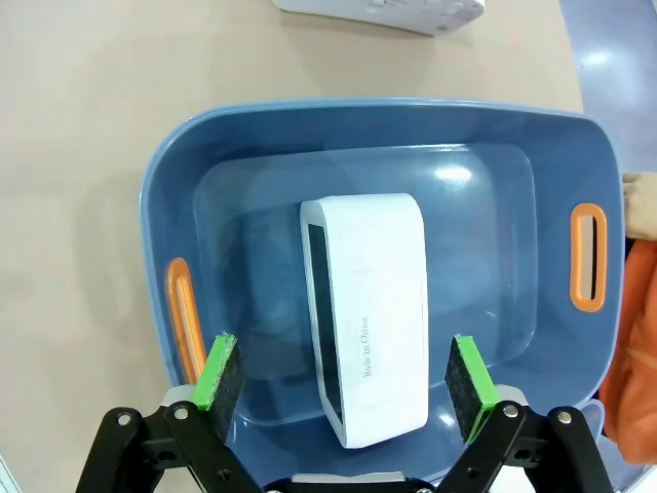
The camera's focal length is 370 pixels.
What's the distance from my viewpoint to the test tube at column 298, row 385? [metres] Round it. No test tube in this image
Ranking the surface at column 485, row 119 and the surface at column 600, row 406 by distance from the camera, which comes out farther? surface at column 600, row 406
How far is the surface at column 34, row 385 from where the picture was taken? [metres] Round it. 0.21
